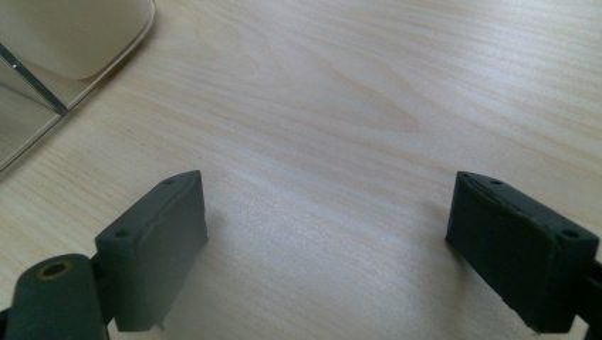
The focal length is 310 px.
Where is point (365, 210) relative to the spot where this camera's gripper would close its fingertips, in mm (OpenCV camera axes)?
(18, 11, 17)

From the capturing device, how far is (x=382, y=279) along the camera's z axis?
0.382ft

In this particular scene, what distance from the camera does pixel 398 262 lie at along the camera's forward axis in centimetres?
11.9

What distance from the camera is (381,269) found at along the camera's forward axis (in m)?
0.118

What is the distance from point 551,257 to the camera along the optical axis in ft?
0.203

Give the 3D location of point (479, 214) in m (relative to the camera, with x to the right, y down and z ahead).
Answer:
(0.048, 0.012, 0.082)

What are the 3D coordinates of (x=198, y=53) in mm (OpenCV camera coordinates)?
(-60, -69, 181)

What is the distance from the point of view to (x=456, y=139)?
14.2 centimetres

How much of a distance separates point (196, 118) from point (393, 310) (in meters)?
0.126

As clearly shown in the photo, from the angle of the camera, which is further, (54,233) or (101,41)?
(101,41)

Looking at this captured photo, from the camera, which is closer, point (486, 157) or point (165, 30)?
point (486, 157)

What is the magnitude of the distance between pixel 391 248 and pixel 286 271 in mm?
42

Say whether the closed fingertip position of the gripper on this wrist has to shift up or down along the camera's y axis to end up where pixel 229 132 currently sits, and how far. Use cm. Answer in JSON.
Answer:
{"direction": "up", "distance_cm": 2.5}

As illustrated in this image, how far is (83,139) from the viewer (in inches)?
6.27

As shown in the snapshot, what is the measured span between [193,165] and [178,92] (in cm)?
4.8

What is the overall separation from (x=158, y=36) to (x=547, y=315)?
22.1 centimetres

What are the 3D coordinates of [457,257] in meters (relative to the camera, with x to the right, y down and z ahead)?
(0.059, 0.033, 0.116)

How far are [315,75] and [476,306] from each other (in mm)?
127

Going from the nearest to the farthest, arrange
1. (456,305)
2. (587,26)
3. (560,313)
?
1. (560,313)
2. (456,305)
3. (587,26)

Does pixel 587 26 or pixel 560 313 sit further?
pixel 587 26

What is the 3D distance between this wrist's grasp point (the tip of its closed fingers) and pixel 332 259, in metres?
0.030

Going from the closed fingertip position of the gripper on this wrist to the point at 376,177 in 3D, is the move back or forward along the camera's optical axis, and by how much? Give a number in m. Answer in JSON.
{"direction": "forward", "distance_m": 0.023}

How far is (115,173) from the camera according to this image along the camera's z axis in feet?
0.487

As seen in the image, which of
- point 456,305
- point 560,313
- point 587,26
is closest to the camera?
point 560,313

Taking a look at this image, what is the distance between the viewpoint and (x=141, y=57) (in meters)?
0.183

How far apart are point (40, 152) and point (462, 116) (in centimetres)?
21.2

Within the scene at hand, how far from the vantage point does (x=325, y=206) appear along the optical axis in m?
0.131
